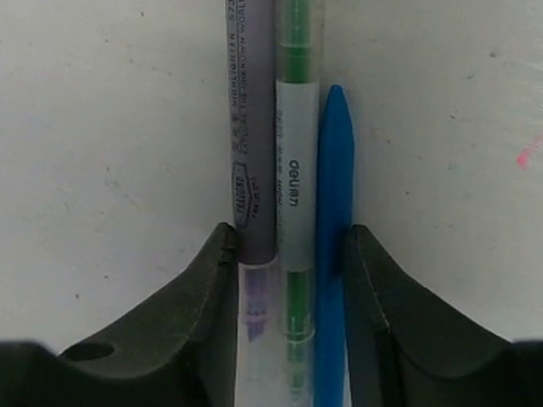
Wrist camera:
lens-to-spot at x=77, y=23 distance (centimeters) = 15
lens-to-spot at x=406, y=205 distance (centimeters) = 14
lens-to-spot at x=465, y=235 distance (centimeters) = 14
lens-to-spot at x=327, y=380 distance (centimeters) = 17
